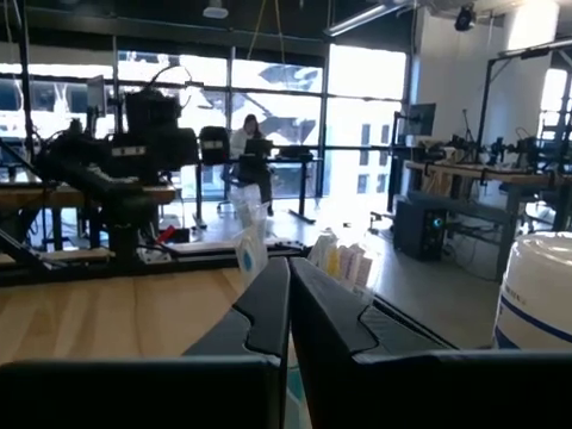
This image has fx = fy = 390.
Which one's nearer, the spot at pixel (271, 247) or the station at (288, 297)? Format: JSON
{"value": "station at (288, 297)"}
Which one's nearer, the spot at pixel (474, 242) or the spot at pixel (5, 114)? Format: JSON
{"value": "spot at pixel (5, 114)"}
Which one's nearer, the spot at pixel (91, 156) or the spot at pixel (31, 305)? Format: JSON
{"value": "spot at pixel (31, 305)"}
